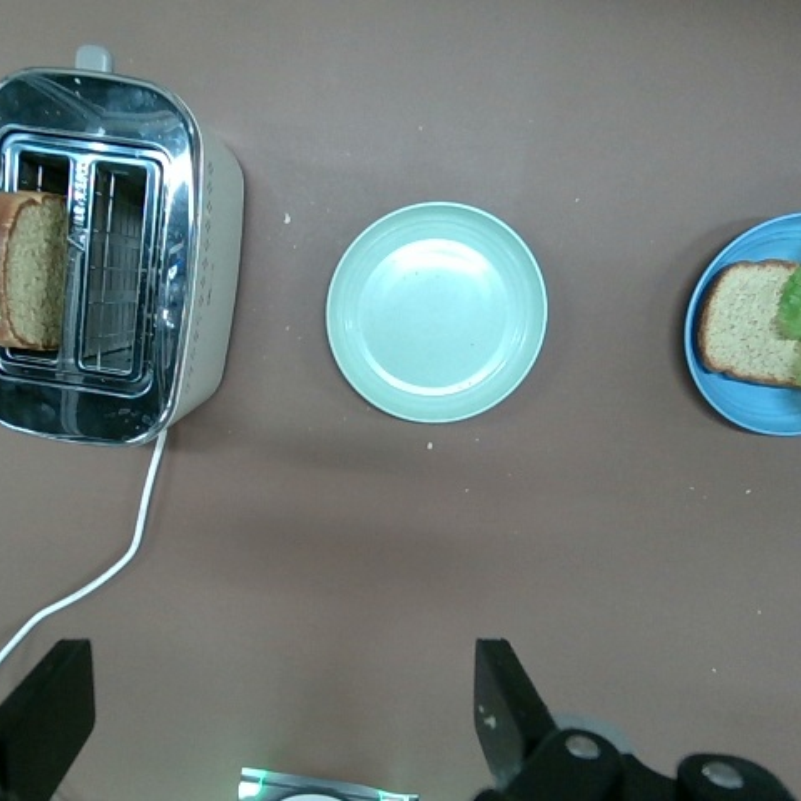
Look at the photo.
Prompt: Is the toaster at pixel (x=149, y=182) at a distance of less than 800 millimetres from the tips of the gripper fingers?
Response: yes

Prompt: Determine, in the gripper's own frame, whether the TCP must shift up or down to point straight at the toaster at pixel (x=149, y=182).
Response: up

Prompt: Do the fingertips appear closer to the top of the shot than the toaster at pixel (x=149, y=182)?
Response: no

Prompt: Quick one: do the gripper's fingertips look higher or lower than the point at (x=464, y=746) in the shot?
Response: higher

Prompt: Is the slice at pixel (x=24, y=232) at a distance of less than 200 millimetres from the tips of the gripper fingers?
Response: no

